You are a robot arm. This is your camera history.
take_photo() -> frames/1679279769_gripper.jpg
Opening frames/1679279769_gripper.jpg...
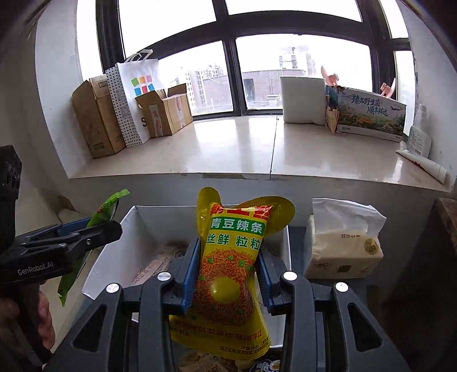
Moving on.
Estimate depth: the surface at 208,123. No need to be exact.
74 cm, roughly.
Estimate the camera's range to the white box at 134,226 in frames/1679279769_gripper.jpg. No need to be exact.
That's 32 cm.
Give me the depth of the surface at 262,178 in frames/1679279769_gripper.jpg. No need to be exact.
Approximately 33 cm.
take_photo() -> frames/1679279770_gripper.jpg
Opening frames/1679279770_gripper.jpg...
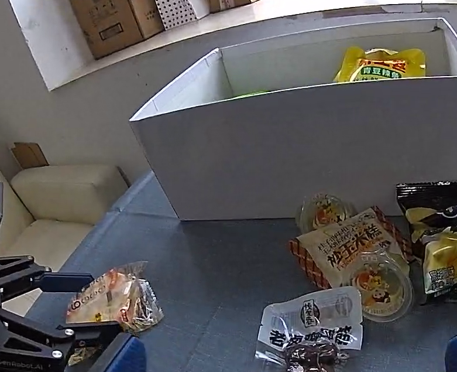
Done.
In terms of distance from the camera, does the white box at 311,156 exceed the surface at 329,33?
Nope.
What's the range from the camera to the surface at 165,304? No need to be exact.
That's 29 cm.
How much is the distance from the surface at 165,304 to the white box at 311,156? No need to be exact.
I get 17 cm.
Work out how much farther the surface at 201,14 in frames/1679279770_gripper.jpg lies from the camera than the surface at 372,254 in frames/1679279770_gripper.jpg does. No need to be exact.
Around 67 cm deeper.
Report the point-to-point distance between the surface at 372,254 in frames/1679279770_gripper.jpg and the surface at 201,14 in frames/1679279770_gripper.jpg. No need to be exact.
Somewhere around 84 cm.
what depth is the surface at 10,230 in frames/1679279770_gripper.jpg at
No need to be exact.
117 cm or so.
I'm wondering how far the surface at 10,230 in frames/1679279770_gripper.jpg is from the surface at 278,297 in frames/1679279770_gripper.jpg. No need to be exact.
approx 126 cm
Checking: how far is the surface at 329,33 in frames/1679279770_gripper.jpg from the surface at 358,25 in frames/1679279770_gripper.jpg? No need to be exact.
Close to 4 cm.
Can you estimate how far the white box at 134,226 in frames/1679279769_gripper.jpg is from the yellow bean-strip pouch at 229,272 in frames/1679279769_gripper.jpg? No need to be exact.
About 30 cm, straight-line.
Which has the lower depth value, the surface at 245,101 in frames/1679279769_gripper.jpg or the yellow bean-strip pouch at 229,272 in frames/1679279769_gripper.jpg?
Looks like the yellow bean-strip pouch at 229,272 in frames/1679279769_gripper.jpg.
